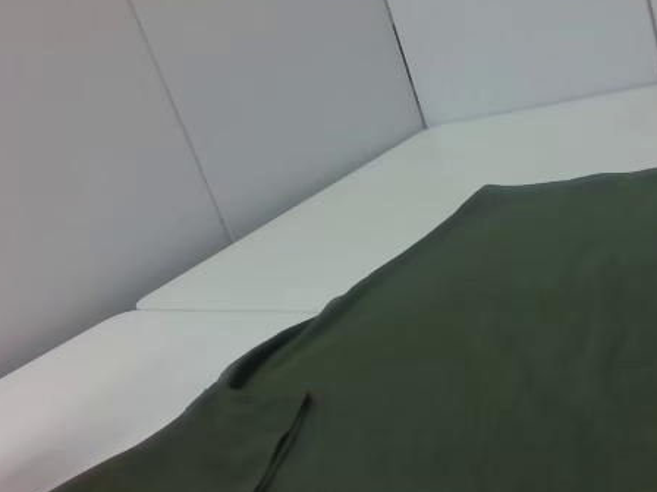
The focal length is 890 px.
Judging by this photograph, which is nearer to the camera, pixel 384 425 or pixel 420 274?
pixel 384 425

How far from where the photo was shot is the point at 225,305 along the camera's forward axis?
0.902 m

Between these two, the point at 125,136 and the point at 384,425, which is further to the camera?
the point at 125,136

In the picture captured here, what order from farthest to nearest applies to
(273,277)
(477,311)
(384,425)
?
(273,277)
(477,311)
(384,425)

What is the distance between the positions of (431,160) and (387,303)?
488 millimetres

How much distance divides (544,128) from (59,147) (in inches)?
22.82

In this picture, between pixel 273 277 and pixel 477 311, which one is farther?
pixel 273 277

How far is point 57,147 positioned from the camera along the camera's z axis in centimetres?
103.6

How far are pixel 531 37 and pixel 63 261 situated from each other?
66.2 centimetres

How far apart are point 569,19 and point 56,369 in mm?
746

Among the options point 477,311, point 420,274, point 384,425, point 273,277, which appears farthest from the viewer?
point 273,277

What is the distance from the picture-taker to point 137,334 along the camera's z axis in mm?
922

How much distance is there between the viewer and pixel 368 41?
1.317m

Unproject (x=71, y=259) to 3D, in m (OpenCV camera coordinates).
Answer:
(-0.295, 0.016, 1.046)

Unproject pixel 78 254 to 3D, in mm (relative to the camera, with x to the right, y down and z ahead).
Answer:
(-288, 10, 1051)

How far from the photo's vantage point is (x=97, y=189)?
106.6 centimetres

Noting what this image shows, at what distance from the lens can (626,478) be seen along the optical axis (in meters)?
0.395

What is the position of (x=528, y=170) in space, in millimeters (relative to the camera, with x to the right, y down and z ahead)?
(216, -82, 951)

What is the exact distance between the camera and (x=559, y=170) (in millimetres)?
908

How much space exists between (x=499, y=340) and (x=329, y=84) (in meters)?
0.766

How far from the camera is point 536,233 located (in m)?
0.747

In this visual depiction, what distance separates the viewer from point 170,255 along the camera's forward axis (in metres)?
1.127

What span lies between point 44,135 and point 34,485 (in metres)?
0.487
